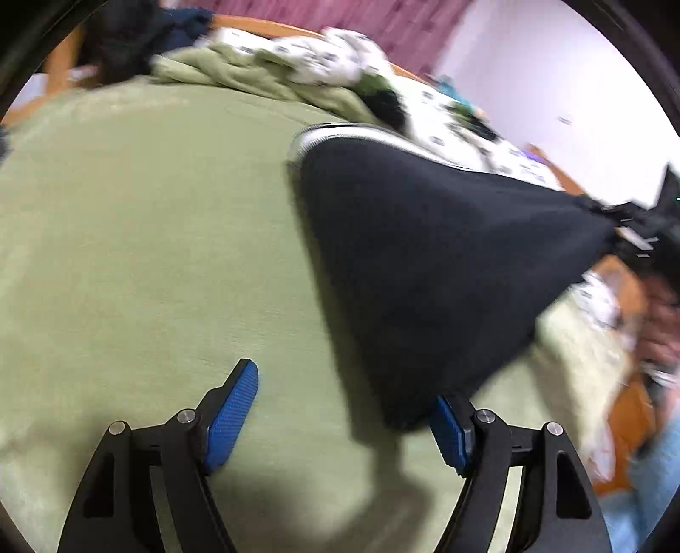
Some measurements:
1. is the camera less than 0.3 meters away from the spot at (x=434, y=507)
yes
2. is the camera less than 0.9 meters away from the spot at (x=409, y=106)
yes
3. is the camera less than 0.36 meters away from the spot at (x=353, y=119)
no
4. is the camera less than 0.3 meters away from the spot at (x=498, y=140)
no
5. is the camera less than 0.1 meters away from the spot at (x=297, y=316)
no
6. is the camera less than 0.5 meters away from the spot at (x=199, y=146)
yes
